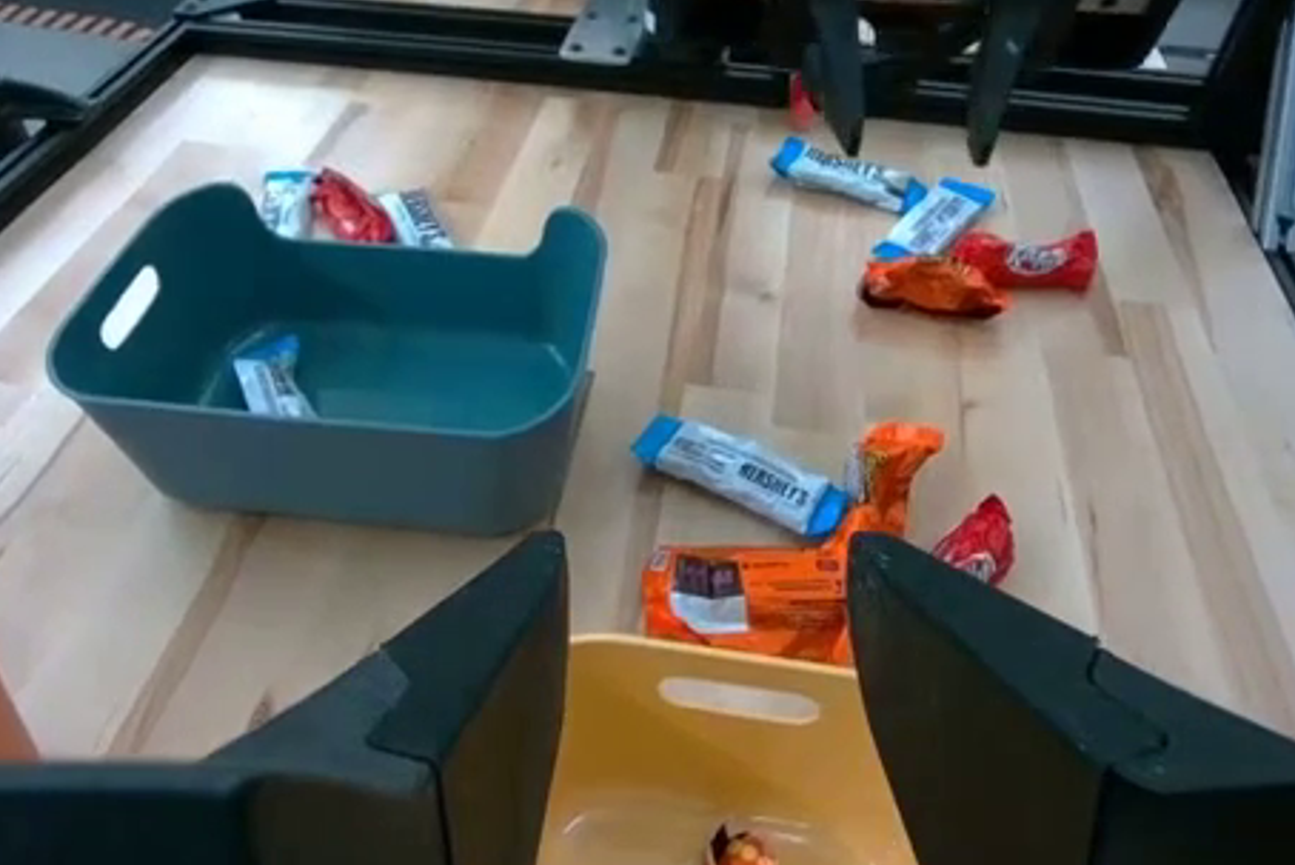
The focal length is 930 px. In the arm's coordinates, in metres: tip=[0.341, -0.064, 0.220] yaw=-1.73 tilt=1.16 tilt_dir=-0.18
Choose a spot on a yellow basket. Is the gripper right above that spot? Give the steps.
Yellow basket: at (717, 737)
Where the gripper would land: below the image
Error right in the image ≈ 0.026 m
Error up in the image ≈ 0.069 m
Image right, in the arm's axes = (cos(yaw), sin(yaw)) = (cos(-1.73), sin(-1.73)) = (-0.159, -0.987)
Image up, in the arm's axes = (-sin(yaw), cos(yaw)) = (0.987, -0.159)
Move = error right × image right + error up × image up = 0.026 × (-0.159, -0.987) + 0.069 × (0.987, -0.159) = (0.064, -0.037) m
New position = tip + move = (0.341, -0.064) + (0.064, -0.037) = (0.405, -0.101) m
Length of the move = √(0.064² + (-0.037)²) = 0.074 m
Lined up (within 0.02 m)? 0.074 ≥ 0.02, so no
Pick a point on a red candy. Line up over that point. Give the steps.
Red candy: at (1022, 266)
Where the gripper would land: below the image
Error right in the image ≈ 0.211 m
Error up in the image ≈ 0.344 m
Image right, in the arm's axes = (cos(yaw), sin(yaw)) = (cos(-1.73), sin(-1.73)) = (-0.159, -0.987)
Image up, in the arm's axes = (-sin(yaw), cos(yaw)) = (0.987, -0.159)
Move = error right × image right + error up × image up = 0.211 × (-0.159, -0.987) + 0.344 × (0.987, -0.159) = (0.306, -0.263) m
New position = tip + move = (0.341, -0.064) + (0.306, -0.263) = (0.647, -0.327) m
Length of the move = √(0.306² + (-0.263)²) = 0.403 m
Lined up before the move (within 0.02 m)? 0.403 ≥ 0.02, so no
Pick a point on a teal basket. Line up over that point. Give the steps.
Teal basket: at (443, 332)
Where the gripper would land: below the image
Error right in the image ≈ -0.091 m
Error up in the image ≈ 0.289 m
Image right, in the arm's axes = (cos(yaw), sin(yaw)) = (cos(-1.73), sin(-1.73)) = (-0.159, -0.987)
Image up, in the arm's axes = (-sin(yaw), cos(yaw)) = (0.987, -0.159)
Move = error right × image right + error up × image up = -0.091 × (-0.159, -0.987) + 0.289 × (0.987, -0.159) = (0.300, 0.044) m
New position = tip + move = (0.341, -0.064) + (0.300, 0.044) = (0.641, -0.020) m
Length of the move = √(0.300² + 0.044²) = 0.303 m
Lined up before the move (within 0.02 m)? 0.303 ≥ 0.02, so no
